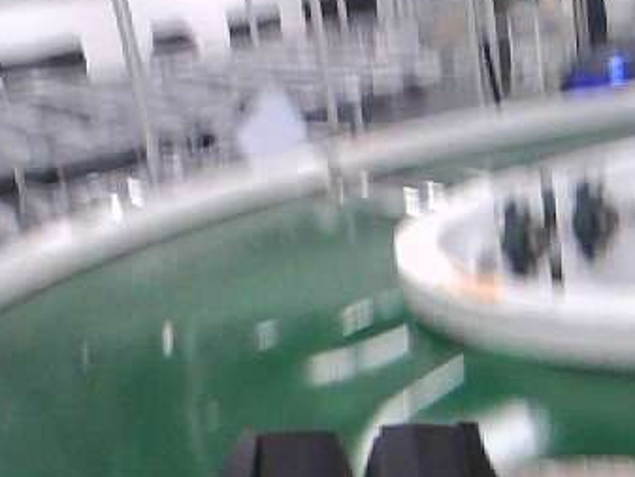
Query: Tell me how far into the scene point column 202, row 238 sits, measured from the camera. Reply in plain English.
Result: From where the picture was taken, point column 202, row 238 is about 1248mm away.
Query: At what distance from the camera does point column 562, row 427 appear? Reply in plain English.
Result: The distance between the camera and point column 562, row 427 comes out to 559mm.
Query: Tell me the distance from the viewpoint to point column 306, row 163. Reply in plain English.
Result: Along the camera's viewing axis, point column 306, row 163 is 1517mm out.
